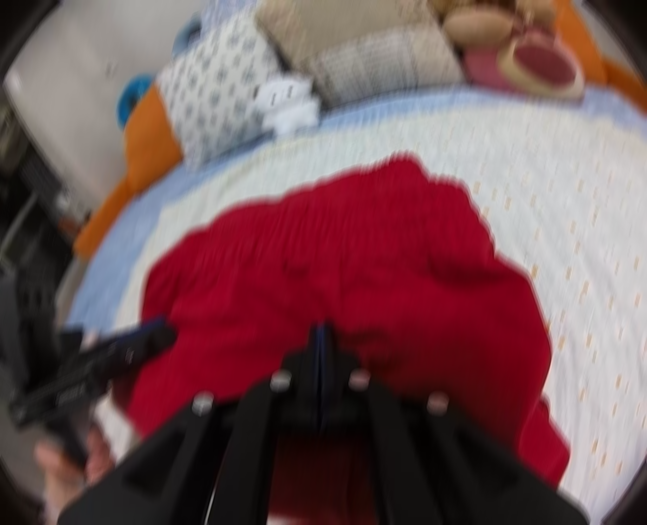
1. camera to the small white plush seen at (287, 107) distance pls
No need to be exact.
About 45cm
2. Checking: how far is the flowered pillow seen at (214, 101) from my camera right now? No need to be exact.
About 48cm
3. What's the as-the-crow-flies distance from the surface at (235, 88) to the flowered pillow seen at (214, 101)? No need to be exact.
About 6cm
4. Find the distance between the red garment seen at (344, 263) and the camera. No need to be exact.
About 15cm
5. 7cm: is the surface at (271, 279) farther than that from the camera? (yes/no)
Yes
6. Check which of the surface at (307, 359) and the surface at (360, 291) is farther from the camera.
The surface at (360, 291)
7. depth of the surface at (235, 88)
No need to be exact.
About 47cm
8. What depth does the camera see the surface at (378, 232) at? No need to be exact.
About 16cm
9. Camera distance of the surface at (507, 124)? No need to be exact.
About 25cm
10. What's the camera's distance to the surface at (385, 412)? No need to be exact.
About 6cm
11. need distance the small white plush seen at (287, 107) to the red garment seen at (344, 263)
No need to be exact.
About 47cm
